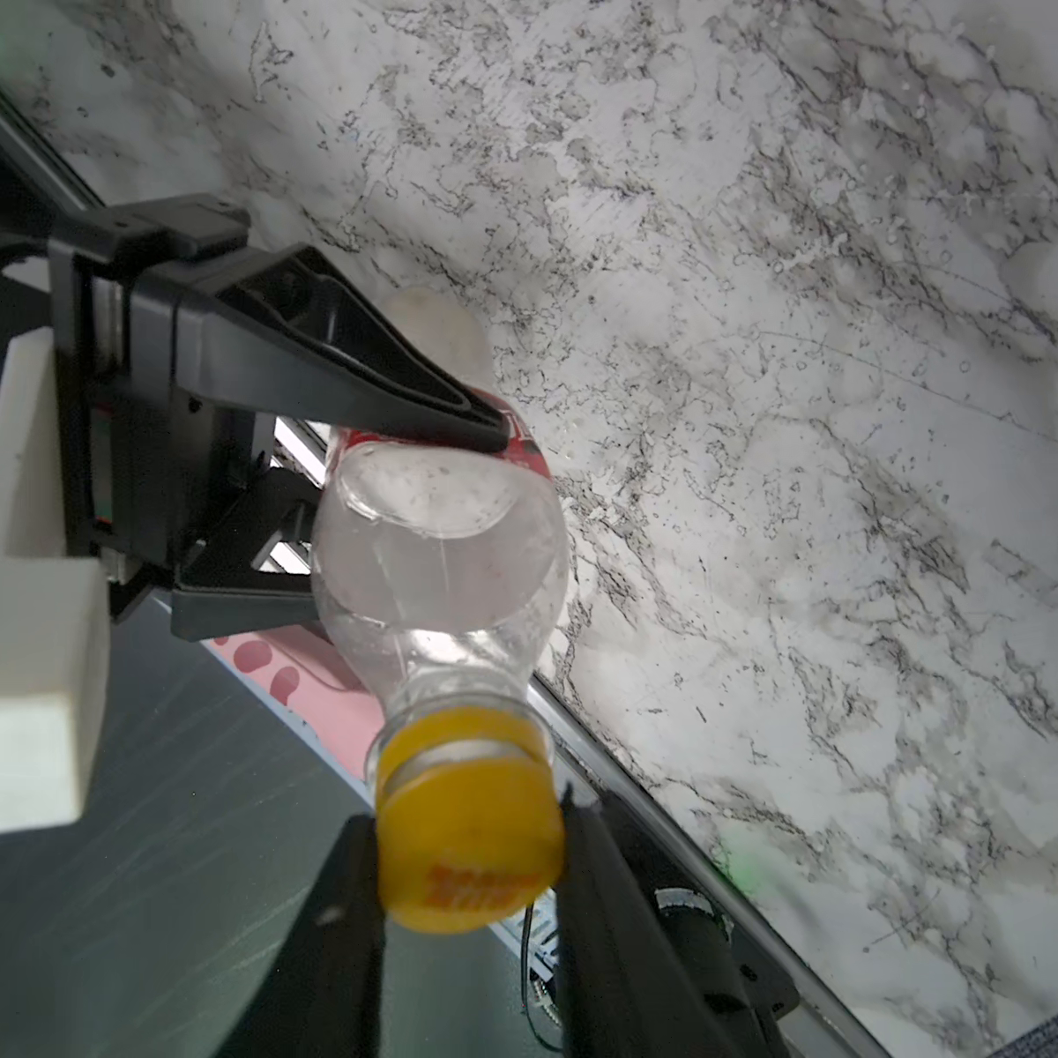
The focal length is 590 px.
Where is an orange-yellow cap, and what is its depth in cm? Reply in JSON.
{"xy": [467, 824], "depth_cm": 7.8}
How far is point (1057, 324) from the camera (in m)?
0.298
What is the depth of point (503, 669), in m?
0.105
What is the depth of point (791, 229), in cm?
28.8
